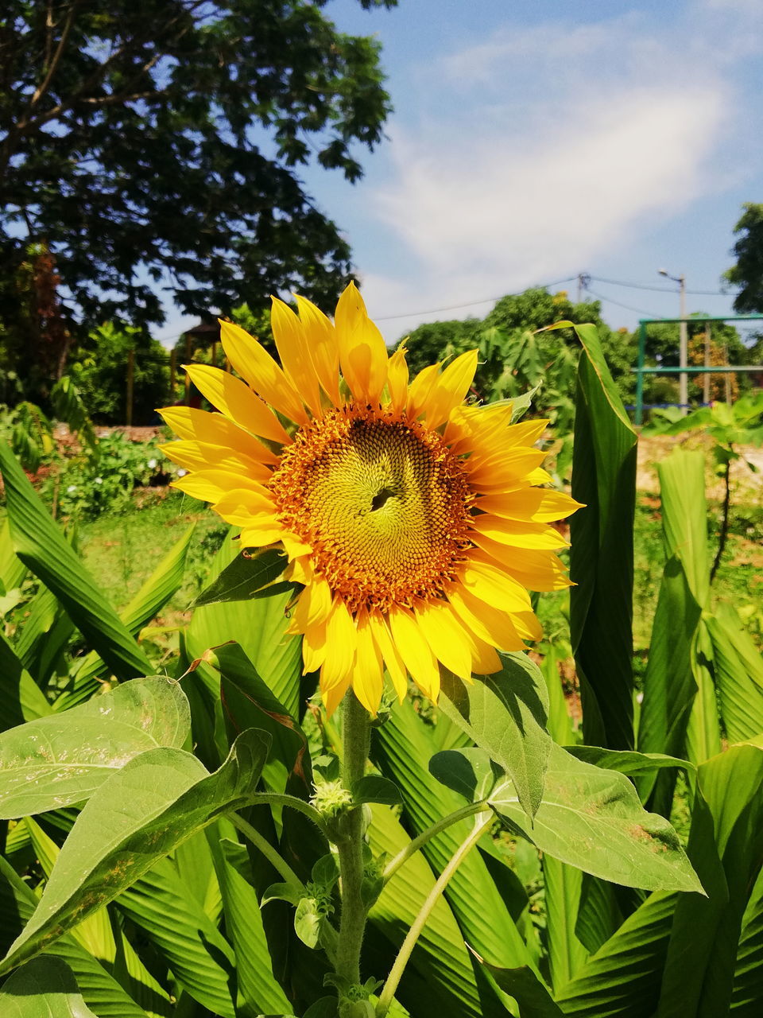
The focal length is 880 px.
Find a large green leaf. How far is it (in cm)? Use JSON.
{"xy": [603, 551], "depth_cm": 50.0}
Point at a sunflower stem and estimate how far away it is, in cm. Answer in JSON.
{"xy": [351, 840], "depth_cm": 39.7}
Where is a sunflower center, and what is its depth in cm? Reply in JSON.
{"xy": [374, 506], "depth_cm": 41.2}
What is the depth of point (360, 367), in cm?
39.9
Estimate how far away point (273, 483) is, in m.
0.397
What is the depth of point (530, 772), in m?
0.332
